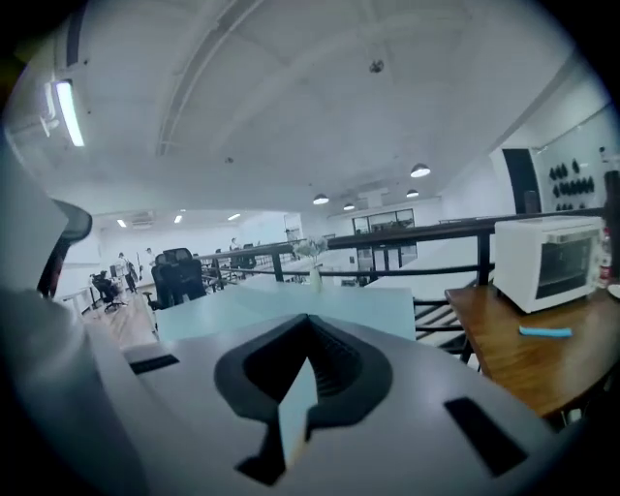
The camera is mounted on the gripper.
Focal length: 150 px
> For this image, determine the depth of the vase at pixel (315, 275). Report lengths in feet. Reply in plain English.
Its depth is about 2.5 feet.
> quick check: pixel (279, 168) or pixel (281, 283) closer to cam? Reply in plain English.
I'd say pixel (281, 283).
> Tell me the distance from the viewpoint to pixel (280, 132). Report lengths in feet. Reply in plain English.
It's 8.7 feet away.
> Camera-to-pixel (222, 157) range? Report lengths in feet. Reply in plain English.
9.6 feet.
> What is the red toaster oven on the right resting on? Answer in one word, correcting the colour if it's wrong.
White
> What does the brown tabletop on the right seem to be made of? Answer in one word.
Wood
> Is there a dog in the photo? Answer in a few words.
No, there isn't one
